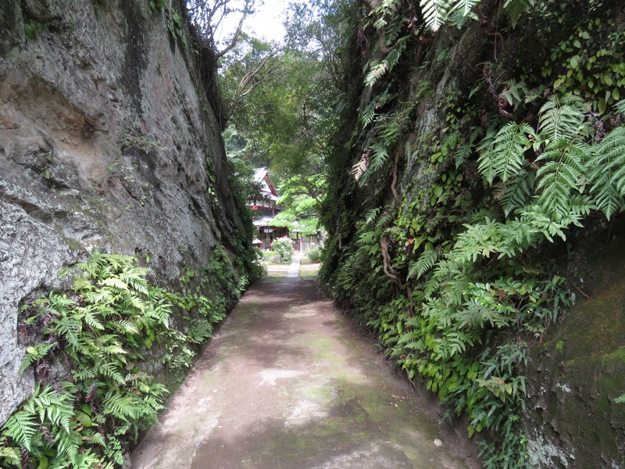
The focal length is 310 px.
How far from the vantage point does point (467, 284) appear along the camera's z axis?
281cm

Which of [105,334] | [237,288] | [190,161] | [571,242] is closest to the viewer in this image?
[571,242]

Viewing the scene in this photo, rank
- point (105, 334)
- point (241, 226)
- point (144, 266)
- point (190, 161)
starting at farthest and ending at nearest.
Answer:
point (241, 226) → point (190, 161) → point (144, 266) → point (105, 334)

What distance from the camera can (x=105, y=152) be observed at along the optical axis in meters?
4.09

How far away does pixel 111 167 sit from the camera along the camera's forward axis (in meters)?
3.95

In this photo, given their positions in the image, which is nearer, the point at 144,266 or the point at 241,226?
the point at 144,266

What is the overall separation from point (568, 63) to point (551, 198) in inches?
45.3

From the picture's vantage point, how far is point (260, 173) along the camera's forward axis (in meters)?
28.6

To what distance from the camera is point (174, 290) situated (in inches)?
178

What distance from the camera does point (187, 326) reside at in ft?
14.9

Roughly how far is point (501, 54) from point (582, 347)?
2.58 m

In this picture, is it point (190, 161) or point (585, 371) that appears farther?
point (190, 161)

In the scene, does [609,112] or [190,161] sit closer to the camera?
[609,112]

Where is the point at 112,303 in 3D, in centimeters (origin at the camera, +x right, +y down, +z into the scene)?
(-183, 63, 286)

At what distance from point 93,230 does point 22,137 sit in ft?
3.41

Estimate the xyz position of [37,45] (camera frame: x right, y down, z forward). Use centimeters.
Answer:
(-287, -197, 326)

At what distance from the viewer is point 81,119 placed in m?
3.82

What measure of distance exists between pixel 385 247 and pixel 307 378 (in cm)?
207

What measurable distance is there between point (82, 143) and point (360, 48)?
6.00 meters

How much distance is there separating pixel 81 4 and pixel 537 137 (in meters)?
5.34

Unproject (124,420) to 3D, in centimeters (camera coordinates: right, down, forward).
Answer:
(-162, 161, 269)

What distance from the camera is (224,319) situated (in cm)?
658

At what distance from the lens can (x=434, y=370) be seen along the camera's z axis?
310cm
